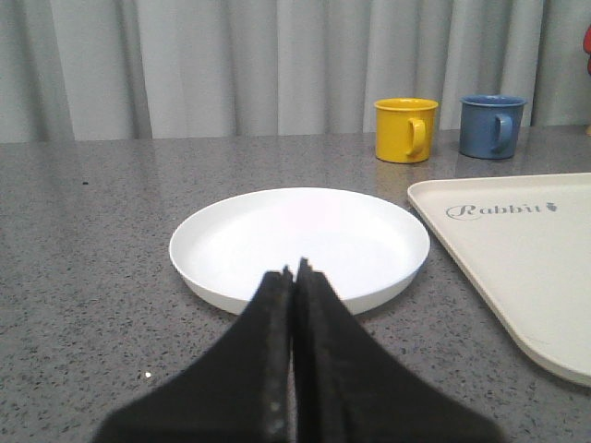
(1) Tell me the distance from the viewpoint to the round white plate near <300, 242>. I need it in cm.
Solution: 36 cm
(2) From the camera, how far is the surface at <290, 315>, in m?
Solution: 0.11 m
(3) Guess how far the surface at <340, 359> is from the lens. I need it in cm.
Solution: 8 cm
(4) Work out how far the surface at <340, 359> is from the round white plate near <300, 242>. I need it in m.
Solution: 0.28 m
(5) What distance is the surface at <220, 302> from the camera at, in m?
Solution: 0.26 m
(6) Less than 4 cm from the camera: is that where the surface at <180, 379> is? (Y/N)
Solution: N
